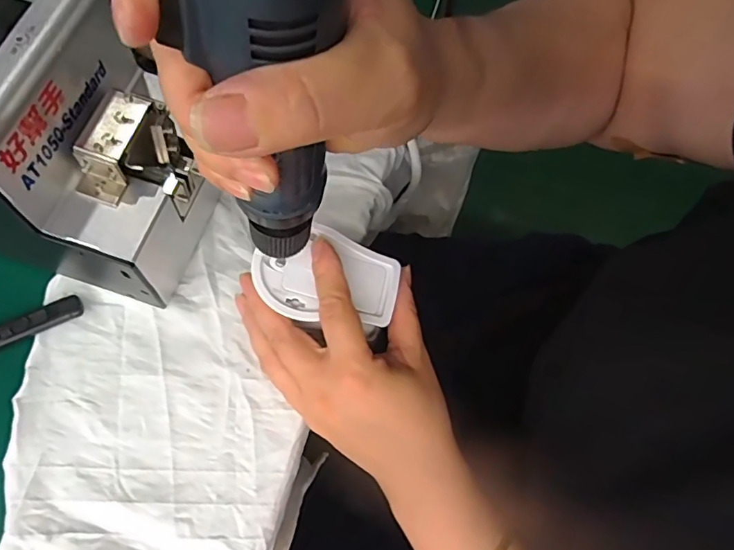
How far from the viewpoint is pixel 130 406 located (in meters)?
0.32

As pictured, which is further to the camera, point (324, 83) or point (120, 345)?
point (120, 345)

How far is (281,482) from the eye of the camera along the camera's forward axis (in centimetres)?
31.9

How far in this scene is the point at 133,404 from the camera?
32.2cm

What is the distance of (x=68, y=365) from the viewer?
32.5 centimetres

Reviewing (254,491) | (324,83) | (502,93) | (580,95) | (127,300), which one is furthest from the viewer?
(127,300)

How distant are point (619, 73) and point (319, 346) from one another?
0.731ft

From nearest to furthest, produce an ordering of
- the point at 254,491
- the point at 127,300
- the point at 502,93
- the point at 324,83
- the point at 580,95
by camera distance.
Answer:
the point at 324,83, the point at 502,93, the point at 580,95, the point at 254,491, the point at 127,300

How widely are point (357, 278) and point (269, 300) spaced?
0.184 feet

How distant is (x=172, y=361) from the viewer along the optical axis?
33.7cm

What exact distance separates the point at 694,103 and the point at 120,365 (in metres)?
0.35

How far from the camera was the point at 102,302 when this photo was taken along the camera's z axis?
0.34 meters

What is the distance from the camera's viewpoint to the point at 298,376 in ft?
0.99

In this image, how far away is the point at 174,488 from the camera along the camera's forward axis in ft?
1.00

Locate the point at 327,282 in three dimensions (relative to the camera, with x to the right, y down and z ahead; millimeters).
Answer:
(-23, 5, 301)

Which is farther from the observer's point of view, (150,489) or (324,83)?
(150,489)

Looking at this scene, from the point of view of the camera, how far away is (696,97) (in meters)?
0.27

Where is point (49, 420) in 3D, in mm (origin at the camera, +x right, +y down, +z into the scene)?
(-196, 90, 309)

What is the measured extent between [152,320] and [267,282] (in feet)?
0.31

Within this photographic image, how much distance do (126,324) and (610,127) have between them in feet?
1.10

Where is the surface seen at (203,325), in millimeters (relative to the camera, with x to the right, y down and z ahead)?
(-109, 34, 343)

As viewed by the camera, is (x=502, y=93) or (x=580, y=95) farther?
(x=580, y=95)

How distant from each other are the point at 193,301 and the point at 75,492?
13.3 centimetres
